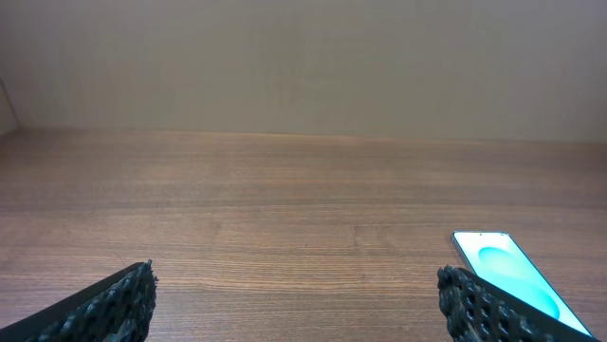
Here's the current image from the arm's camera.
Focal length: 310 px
Counting only the direction the gripper points, the phone is ahead of the jaw tips by 19 cm.
With respect to the fingers, the phone is located on the right.
